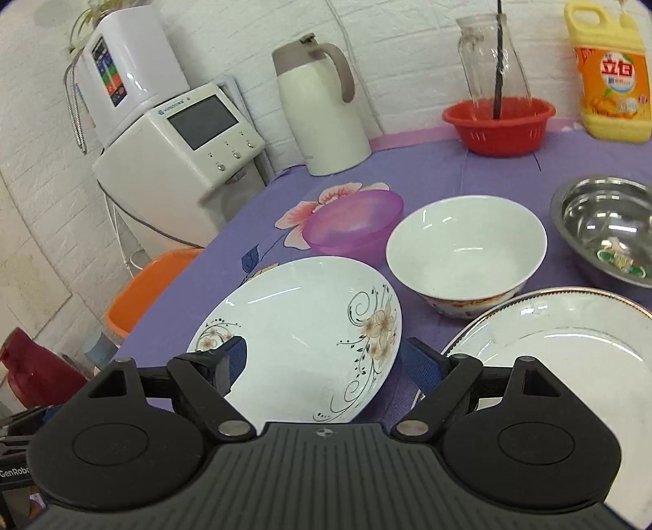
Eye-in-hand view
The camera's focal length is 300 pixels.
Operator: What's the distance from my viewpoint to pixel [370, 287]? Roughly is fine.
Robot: 227 mm
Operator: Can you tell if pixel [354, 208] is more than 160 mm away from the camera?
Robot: yes
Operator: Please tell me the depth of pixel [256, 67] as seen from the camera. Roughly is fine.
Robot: 565 mm
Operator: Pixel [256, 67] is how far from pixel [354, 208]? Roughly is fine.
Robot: 497 mm
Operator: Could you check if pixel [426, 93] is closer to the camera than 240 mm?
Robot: no
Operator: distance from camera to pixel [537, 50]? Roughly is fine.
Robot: 331 mm
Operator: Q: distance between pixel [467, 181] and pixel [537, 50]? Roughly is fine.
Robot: 336 mm
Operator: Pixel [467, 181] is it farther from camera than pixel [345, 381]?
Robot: yes
